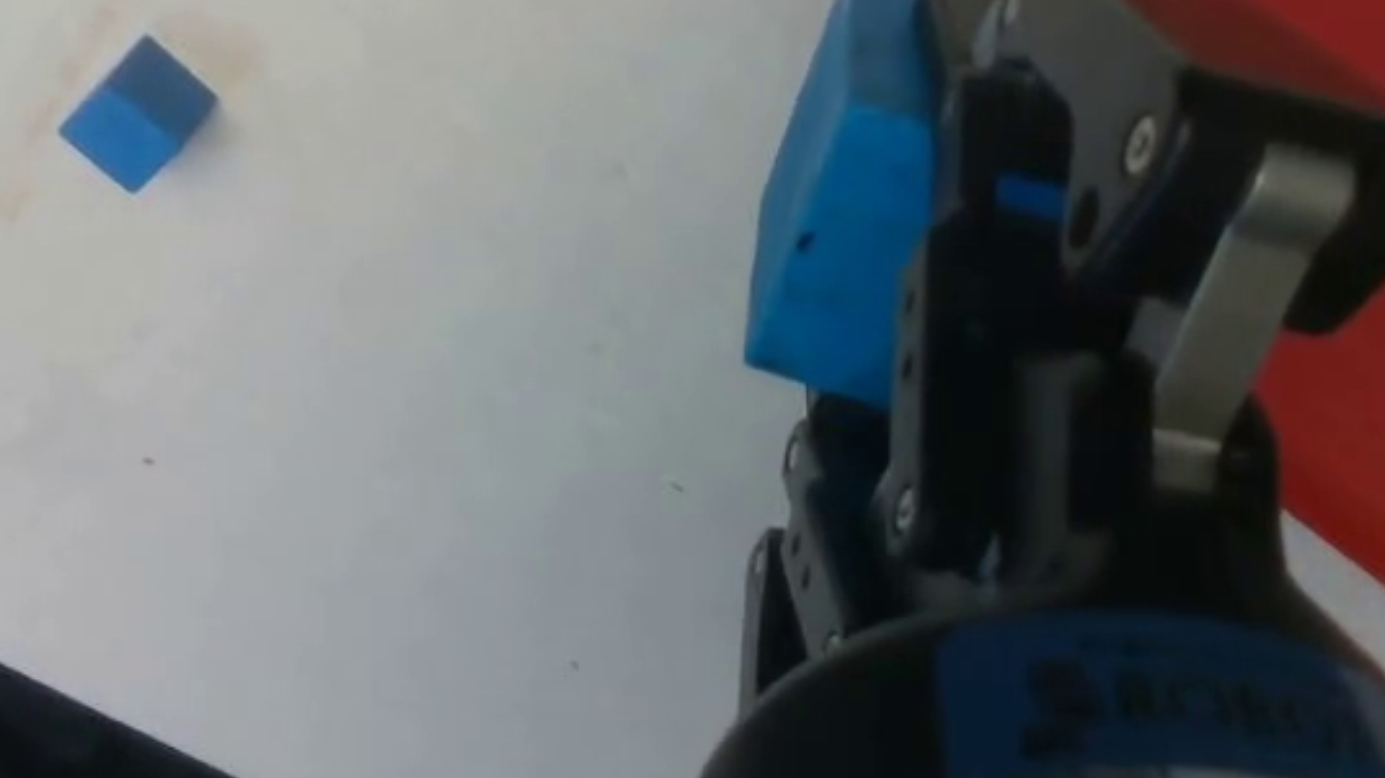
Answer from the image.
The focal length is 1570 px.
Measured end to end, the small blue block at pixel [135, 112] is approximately 40 millimetres.
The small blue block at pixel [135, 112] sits 464 millimetres from the camera.
